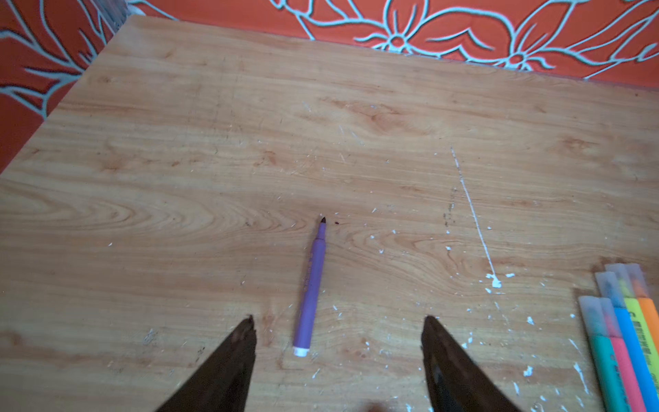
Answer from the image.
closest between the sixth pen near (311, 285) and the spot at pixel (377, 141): The sixth pen near (311, 285).
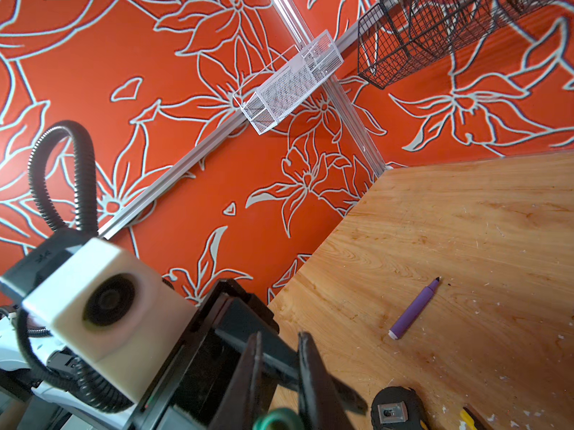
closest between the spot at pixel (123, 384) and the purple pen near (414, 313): The spot at pixel (123, 384).
